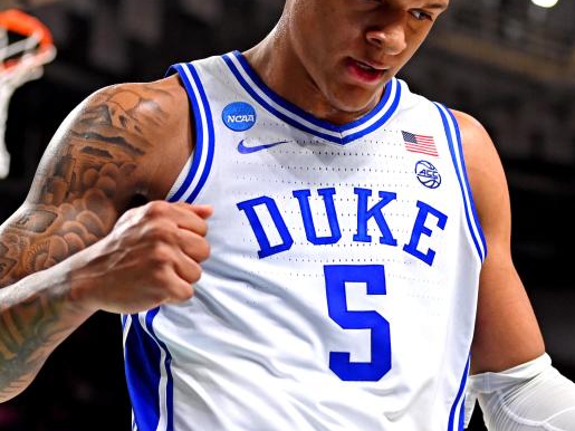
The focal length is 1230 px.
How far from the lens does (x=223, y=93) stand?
95.4 inches

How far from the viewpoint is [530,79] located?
15.3m

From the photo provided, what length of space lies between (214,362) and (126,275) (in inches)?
16.2

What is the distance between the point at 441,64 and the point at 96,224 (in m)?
13.2

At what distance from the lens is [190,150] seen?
2.34 m

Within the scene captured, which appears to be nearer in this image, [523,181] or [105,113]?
[105,113]

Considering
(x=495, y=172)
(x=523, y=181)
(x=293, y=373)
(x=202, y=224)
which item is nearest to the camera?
(x=202, y=224)

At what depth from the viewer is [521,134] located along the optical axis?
666 inches

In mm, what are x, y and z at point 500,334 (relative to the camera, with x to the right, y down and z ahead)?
(449, 250, 2567)

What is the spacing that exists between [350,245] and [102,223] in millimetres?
454

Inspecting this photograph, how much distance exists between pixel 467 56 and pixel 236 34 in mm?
2807

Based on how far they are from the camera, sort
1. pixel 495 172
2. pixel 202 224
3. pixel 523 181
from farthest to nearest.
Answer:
pixel 523 181 > pixel 495 172 > pixel 202 224

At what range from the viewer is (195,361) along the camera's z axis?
2.19 m

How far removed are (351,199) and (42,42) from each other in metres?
7.56

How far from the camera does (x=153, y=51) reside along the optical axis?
1583cm

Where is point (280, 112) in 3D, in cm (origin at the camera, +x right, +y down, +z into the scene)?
(-1, -20, 242)

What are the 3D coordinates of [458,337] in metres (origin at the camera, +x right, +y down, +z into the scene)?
(0.33, 0.24, 2.38)

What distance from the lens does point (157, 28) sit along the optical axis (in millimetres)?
14605

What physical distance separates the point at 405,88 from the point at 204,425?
0.89 meters

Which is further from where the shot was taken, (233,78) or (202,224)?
(233,78)

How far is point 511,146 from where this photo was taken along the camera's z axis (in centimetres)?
1719

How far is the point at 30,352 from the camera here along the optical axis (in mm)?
2048

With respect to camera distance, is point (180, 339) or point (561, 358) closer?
point (180, 339)
